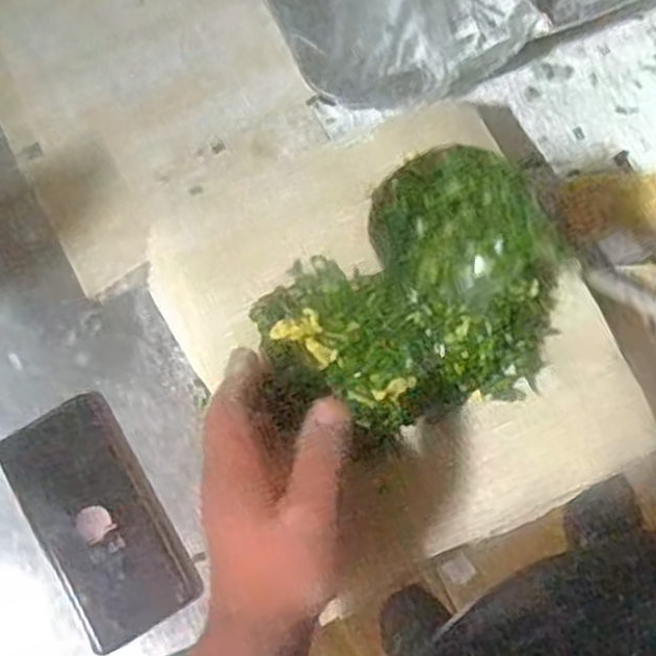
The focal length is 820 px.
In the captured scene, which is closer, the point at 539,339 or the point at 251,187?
the point at 539,339

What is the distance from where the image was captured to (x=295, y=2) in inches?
24.88

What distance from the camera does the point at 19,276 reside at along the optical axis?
622 millimetres

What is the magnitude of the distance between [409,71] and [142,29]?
230 mm

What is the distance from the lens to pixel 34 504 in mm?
560

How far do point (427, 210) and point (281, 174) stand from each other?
0.462ft

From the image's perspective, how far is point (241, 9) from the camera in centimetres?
66.6

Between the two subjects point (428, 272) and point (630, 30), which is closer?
point (428, 272)

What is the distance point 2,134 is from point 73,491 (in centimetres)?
29.1

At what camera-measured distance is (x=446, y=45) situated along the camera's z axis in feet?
1.97

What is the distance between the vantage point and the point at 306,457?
0.41m

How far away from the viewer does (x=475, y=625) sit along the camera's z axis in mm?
430

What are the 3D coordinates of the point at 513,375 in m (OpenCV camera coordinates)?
(0.116, 0.030, 0.514)

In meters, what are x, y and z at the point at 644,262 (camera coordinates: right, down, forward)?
(0.231, -0.048, 0.597)

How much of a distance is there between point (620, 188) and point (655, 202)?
0.098 ft

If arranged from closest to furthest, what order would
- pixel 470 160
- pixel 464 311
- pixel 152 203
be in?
pixel 470 160, pixel 464 311, pixel 152 203

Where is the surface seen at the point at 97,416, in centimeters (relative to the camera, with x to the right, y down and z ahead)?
(-16.4, 6.3, 58.5)

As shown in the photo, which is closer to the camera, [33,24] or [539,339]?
[539,339]

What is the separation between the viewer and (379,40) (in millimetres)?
615

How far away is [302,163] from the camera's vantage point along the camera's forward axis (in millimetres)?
573

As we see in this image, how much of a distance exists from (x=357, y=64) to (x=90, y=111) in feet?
0.71

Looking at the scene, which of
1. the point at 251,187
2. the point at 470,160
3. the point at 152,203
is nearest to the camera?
the point at 470,160

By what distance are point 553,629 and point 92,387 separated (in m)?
0.35
